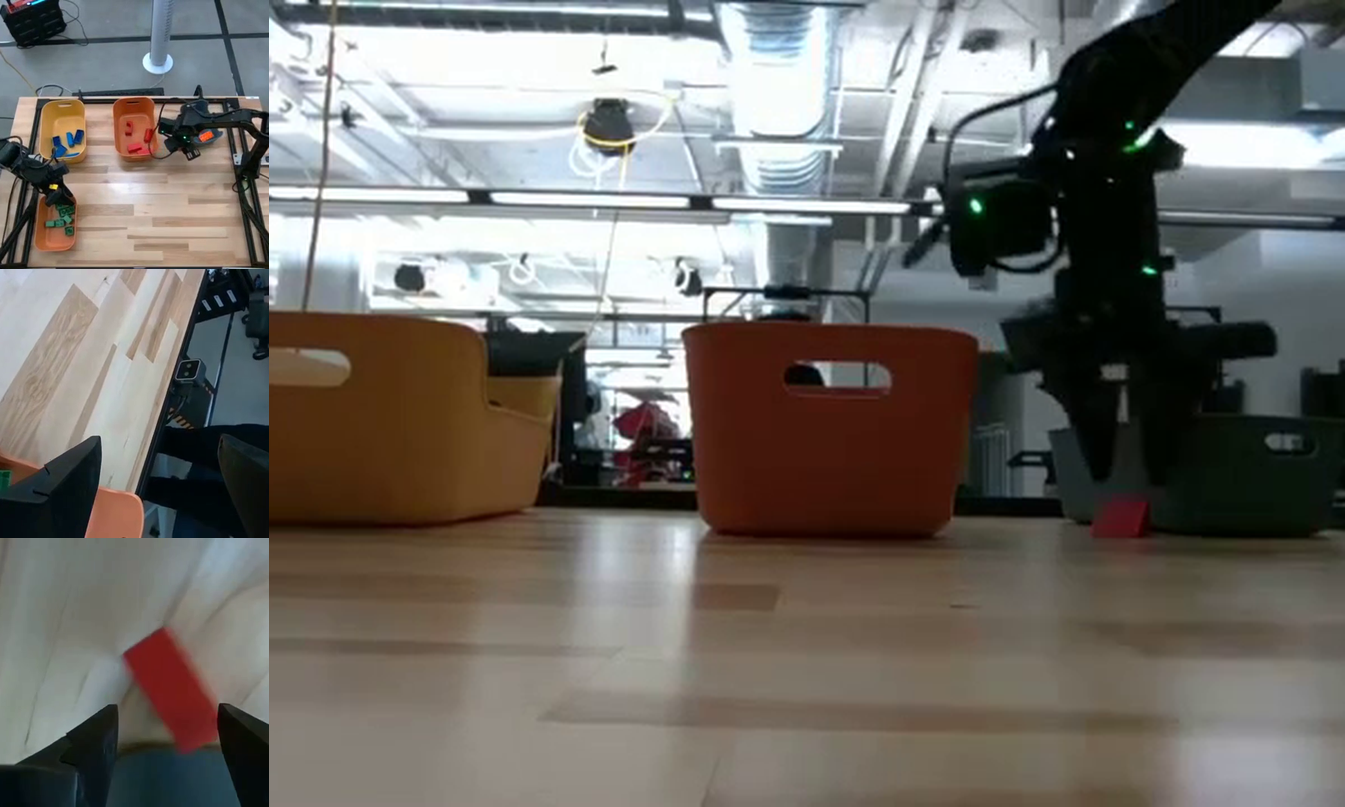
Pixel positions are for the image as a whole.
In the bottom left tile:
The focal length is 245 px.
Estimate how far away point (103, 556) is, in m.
0.111
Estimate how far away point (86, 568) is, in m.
0.113
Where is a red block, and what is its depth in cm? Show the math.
Location: (171, 688)
Edges: (143, 639), (209, 741)
Size in pixels = sqrt((209 - 143)^2 + (741 - 639)^2) = 121 px
Physical size: about 6.8 cm
Depth = focal length * physical size / size in pixels = 245 * 6.8 / 121 = 13.8 cm
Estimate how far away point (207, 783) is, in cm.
13.8
